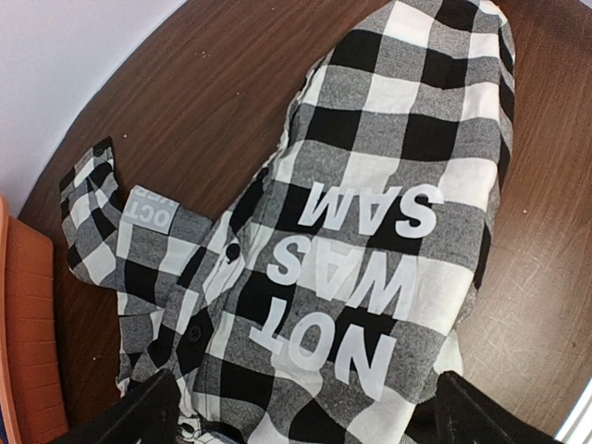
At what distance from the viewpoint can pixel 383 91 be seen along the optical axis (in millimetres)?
230

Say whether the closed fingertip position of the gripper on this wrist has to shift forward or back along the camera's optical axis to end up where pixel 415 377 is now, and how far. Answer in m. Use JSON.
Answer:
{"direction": "forward", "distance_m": 0.038}

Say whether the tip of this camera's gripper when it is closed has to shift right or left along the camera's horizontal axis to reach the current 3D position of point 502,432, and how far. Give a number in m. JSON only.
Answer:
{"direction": "right", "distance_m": 0.046}

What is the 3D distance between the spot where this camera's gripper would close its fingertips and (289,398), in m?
0.114

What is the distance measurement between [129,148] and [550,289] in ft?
1.526

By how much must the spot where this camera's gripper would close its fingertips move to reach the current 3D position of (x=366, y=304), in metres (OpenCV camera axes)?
(0.034, -0.011, 0.077)

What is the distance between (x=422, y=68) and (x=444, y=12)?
72 millimetres

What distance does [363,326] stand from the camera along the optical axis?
161 mm

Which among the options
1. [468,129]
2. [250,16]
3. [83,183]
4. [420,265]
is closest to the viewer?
[420,265]

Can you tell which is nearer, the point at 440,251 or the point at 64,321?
the point at 440,251

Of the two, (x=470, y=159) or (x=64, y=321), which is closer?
(x=470, y=159)

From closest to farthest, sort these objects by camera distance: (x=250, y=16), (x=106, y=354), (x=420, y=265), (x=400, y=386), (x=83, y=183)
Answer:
(x=400, y=386) < (x=420, y=265) < (x=106, y=354) < (x=83, y=183) < (x=250, y=16)

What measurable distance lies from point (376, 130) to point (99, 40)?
438 millimetres

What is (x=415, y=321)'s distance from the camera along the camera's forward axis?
143 millimetres

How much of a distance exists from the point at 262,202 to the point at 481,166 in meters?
0.154

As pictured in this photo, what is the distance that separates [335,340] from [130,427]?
12.2cm

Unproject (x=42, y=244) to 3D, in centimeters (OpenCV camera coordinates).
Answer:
(-31.6, 1.6, 28.4)

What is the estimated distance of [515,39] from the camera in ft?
0.887

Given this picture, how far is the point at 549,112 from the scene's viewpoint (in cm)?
24.4

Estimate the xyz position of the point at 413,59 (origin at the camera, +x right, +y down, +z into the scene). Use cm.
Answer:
(9.2, -14.3, 22.3)

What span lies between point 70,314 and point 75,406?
11.5 cm

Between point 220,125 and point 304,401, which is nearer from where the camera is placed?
point 304,401

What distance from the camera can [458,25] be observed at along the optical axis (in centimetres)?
22.0

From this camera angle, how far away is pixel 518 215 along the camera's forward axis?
0.231 m

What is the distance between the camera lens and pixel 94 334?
279 millimetres

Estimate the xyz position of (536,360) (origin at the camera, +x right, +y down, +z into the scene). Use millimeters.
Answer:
(199, 110, 199)

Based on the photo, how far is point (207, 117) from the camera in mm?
311
